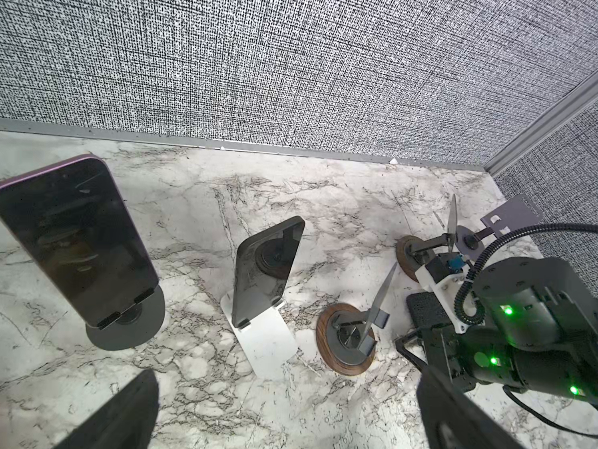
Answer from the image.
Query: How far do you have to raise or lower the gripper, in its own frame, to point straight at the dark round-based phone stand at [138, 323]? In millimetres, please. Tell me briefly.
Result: Move 149 millimetres down.
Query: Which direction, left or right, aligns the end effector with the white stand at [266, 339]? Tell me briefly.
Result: The white stand at [266, 339] lies to the gripper's left.
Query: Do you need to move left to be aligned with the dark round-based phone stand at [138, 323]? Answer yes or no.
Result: Yes
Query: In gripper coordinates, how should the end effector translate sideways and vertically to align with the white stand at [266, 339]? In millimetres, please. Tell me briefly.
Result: You'd move 24 millimetres to the left and 189 millimetres down.
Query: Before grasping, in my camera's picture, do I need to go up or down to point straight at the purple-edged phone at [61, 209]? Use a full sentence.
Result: Aiming the end effector at the purple-edged phone requires, in the camera image, a move up.
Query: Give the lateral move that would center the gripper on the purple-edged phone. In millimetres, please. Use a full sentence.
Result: Lining my fingers up with the purple-edged phone takes a sideways move of 165 millimetres to the left.
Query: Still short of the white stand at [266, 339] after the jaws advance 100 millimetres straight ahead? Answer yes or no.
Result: Yes
